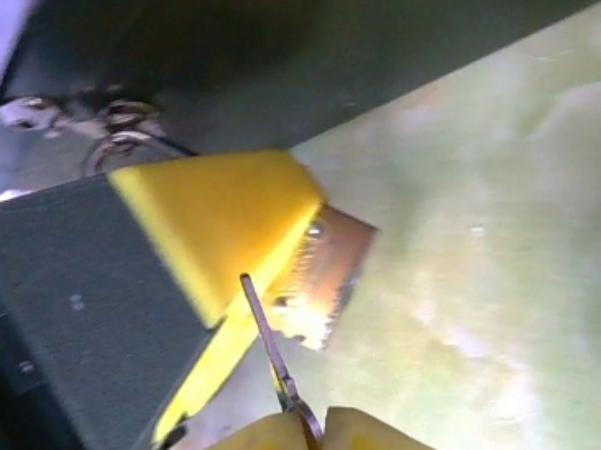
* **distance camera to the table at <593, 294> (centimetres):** 11.2
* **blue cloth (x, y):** blue cloth not found
